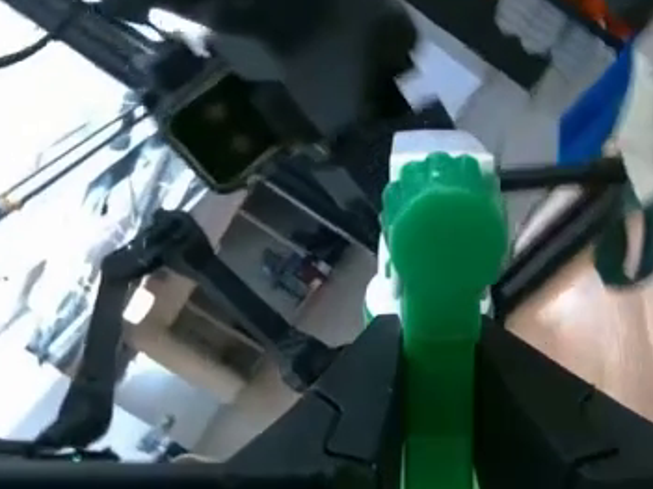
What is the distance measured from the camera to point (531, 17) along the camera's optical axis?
2.422 m

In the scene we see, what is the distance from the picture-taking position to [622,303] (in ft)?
1.550

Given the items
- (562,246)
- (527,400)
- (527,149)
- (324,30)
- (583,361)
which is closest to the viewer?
(527,400)

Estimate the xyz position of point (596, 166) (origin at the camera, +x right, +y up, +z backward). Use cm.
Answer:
(25.2, 7.3, -54.0)

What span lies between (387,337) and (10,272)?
5.158 meters

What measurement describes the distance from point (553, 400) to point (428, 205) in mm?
29

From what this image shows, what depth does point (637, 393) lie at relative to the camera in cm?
39.3

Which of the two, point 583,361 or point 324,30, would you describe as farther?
point 583,361

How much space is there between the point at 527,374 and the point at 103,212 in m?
5.142

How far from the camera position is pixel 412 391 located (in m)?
0.087

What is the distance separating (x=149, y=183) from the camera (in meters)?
5.016

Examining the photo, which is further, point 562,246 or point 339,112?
point 562,246

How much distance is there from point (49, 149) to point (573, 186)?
375.4cm

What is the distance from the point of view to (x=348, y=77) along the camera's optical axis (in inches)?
8.64

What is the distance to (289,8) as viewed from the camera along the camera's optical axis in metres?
0.206

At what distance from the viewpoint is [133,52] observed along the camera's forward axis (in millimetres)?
638

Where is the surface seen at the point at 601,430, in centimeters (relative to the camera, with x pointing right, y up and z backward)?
(2.9, -2.0, -6.1)

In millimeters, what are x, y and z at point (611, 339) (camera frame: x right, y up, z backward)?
(225, -75, -458)

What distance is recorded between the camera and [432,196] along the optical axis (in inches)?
3.11

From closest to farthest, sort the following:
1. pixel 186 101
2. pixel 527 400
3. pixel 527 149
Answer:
pixel 527 400
pixel 186 101
pixel 527 149

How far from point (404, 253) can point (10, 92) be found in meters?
3.845

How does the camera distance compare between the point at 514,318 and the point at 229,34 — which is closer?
the point at 229,34

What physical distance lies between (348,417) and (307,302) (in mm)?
5277
